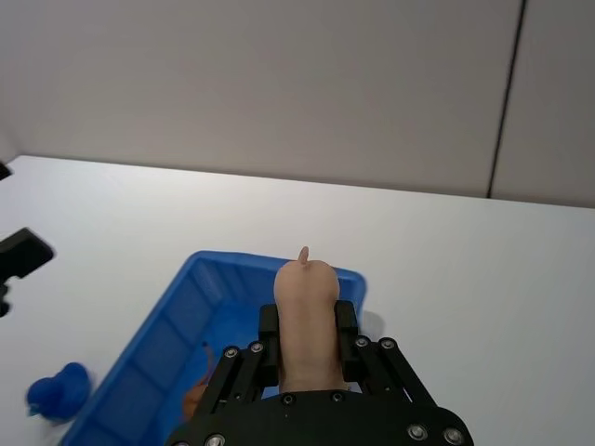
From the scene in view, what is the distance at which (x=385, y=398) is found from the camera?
12.3cm

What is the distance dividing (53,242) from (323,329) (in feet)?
1.811

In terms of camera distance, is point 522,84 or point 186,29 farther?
point 186,29

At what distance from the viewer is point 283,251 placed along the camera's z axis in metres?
0.444

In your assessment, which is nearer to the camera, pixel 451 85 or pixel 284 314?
pixel 284 314

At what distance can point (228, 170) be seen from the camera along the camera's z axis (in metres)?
0.600

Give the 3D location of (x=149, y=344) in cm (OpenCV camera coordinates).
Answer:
(-12.5, 10.4, 31.2)

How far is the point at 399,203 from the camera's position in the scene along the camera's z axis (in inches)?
18.08

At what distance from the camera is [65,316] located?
1.453ft

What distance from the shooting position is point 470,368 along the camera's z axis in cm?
30.1

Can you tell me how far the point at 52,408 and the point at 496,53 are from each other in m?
0.519

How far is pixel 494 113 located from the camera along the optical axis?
14.70 inches

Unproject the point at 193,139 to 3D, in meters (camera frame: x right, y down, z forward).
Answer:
(-0.163, -0.134, 0.587)

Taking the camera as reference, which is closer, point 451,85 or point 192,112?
point 451,85

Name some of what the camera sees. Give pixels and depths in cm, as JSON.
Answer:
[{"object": "box", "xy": [224, 278], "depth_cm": 36.7}, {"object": "pink doll", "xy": [306, 316], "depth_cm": 15.4}]

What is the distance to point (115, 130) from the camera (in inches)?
25.63

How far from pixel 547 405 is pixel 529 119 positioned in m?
0.261

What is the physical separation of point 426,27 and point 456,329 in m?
0.284
